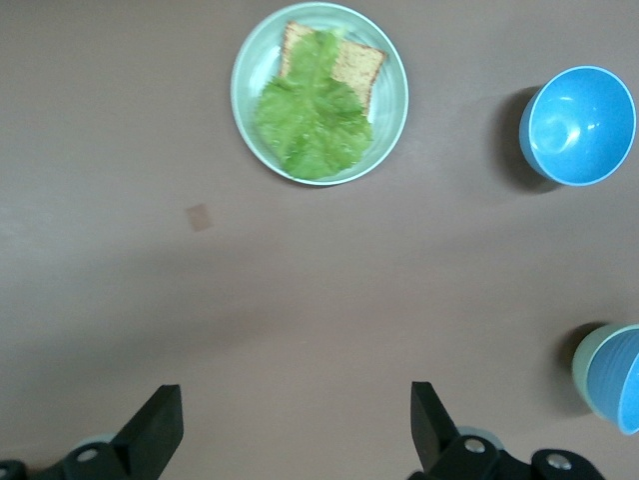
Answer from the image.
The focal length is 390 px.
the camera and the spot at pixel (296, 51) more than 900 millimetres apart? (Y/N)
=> N
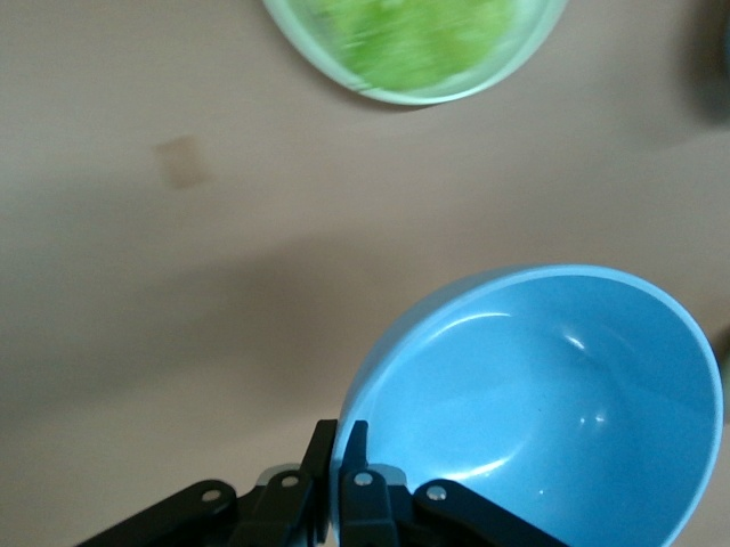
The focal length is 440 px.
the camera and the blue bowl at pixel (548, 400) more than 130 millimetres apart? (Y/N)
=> Y
